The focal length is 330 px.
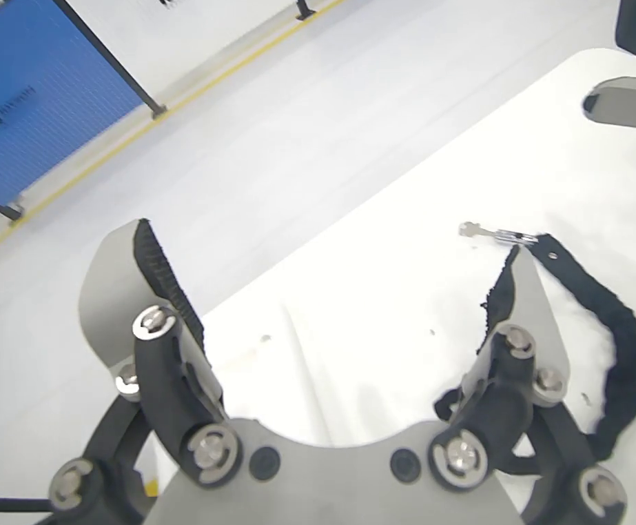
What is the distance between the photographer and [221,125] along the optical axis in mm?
2082

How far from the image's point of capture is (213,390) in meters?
0.083

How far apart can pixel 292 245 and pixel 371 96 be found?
947 millimetres

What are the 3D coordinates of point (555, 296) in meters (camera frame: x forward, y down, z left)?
(0.375, 0.042, -0.282)

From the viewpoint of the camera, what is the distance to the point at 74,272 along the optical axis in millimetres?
1904

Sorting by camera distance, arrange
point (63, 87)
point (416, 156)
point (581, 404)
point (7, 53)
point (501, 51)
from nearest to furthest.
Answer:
point (581, 404)
point (416, 156)
point (501, 51)
point (7, 53)
point (63, 87)

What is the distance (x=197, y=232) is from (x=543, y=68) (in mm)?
1809

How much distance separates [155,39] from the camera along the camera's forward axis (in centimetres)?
220.1

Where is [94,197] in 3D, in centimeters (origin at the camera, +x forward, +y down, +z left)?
(225.8, -44.0, 153.0)

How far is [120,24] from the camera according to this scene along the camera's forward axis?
2.053 metres

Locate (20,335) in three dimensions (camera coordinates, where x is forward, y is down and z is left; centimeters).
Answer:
(182.9, 40.0, 162.0)

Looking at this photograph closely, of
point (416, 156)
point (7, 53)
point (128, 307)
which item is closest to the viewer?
point (128, 307)

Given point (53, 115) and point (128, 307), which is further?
point (53, 115)

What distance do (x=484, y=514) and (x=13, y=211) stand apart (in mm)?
3523

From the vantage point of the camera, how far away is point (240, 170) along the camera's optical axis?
5.794 ft

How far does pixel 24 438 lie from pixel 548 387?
2054mm

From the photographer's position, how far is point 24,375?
1.653m

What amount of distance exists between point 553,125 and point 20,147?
125.22 inches

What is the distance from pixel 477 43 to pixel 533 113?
1.469 meters

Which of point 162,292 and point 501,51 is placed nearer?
point 162,292

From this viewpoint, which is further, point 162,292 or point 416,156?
point 416,156

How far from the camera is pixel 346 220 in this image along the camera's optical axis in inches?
21.63

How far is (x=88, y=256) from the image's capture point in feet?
6.297
